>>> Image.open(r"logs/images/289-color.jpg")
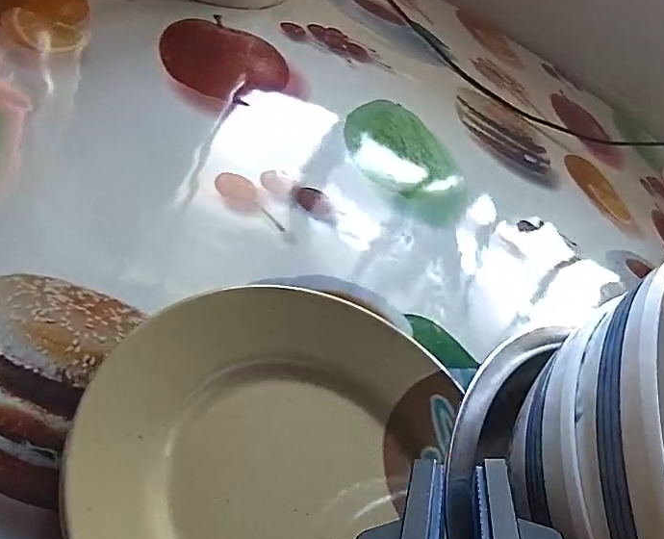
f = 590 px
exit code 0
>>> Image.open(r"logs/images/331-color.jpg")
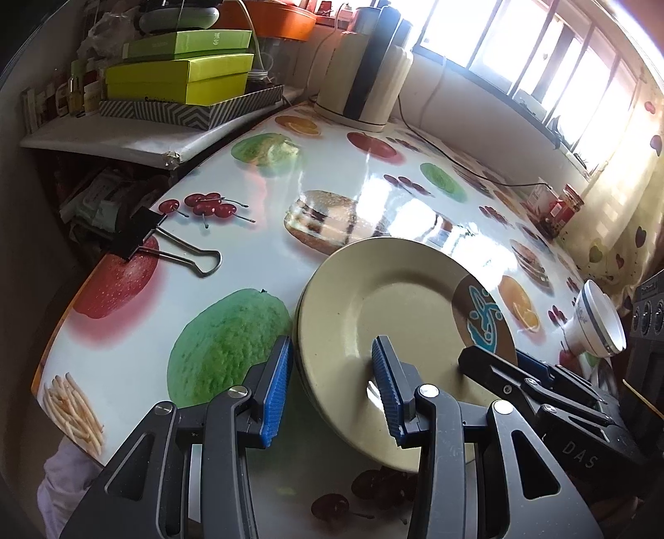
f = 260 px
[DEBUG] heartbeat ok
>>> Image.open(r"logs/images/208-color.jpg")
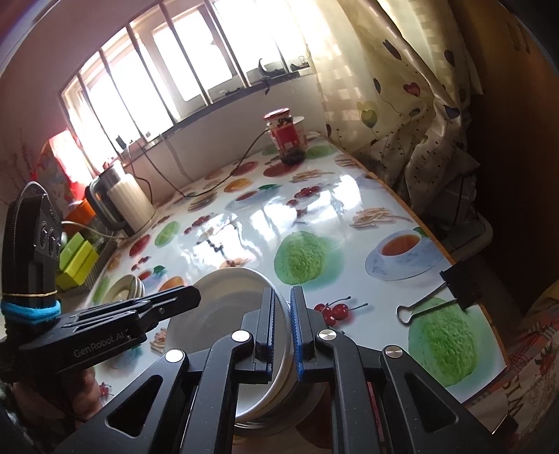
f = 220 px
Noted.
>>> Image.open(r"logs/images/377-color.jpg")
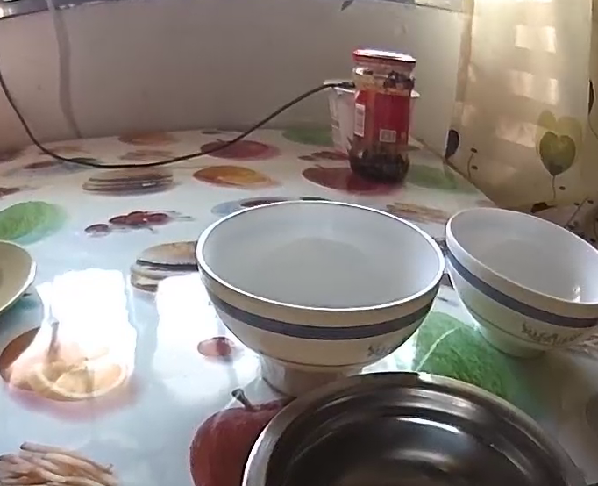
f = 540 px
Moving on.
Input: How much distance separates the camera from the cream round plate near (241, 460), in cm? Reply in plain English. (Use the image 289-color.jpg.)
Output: The distance from the camera to the cream round plate near (241, 460) is 17.8 cm.
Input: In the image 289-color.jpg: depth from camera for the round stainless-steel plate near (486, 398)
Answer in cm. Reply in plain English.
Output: The round stainless-steel plate near (486, 398) lies at roughly 13.0 cm from the camera.
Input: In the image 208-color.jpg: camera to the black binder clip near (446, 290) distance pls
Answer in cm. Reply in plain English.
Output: Relative to the camera, the black binder clip near (446, 290) sits at a depth of 16.3 cm.
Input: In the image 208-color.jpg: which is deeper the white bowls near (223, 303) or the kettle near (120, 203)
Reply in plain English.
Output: Given the white bowls near (223, 303) and the kettle near (120, 203), the farther one from the lens is the kettle.
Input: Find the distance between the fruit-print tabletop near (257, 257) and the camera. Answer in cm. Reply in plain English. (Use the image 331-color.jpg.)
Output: The camera sees the fruit-print tabletop near (257, 257) at a depth of 17.3 cm.
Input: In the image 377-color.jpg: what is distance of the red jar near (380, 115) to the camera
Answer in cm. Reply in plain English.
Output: The distance between the lens and the red jar near (380, 115) is 54.8 cm.
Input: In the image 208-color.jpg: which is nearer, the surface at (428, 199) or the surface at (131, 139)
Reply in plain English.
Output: In the comparison between the surface at (428, 199) and the surface at (131, 139), the closer to the camera is the surface at (428, 199).
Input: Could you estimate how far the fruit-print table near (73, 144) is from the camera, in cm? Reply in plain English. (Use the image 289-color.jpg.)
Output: The distance from the camera to the fruit-print table near (73, 144) is 24.9 cm.
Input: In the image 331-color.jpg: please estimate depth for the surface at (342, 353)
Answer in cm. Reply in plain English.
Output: The distance between the lens and the surface at (342, 353) is 12.0 cm.
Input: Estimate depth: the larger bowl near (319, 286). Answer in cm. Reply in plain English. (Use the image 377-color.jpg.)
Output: The larger bowl near (319, 286) lies at roughly 26.6 cm from the camera.
